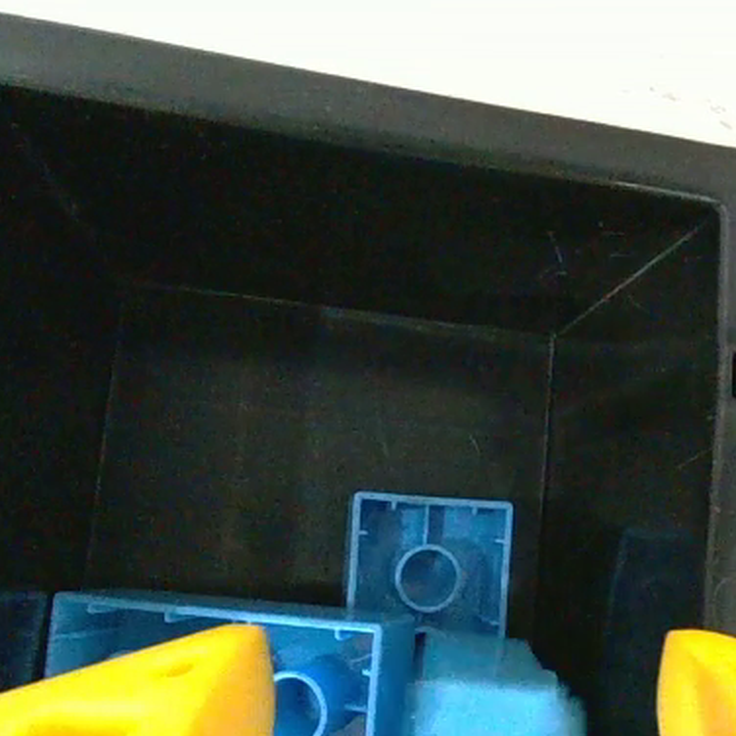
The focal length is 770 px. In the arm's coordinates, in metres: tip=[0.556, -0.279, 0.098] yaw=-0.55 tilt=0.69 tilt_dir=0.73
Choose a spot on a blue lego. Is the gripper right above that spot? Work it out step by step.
Blue lego: at (429, 556)
Going straight down, the gripper lands at: (419, 635)
Error right in the picture ≈ 0.005 m
Error up in the picture ≈ 0.013 m
Picture right, in the arm's axes = (cos(yaw), sin(yaw)) = (cos(-0.55), sin(-0.55)) = (0.853, -0.523)
Picture up, in the arm's axes = (-sin(yaw), cos(yaw)) = (0.523, 0.853)
Move = error right × picture right + error up × picture up = 0.005 × (0.853, -0.523) + 0.013 × (0.523, 0.853) = (0.011, 0.008) m
Target = tip + move = (0.556, -0.279) + (0.011, 0.008) = (0.567, -0.271) m
Length of the move = √(0.011² + 0.008²) = 0.014 m
Lined up (within 0.02 m)? 0.014 < 0.02, so yes
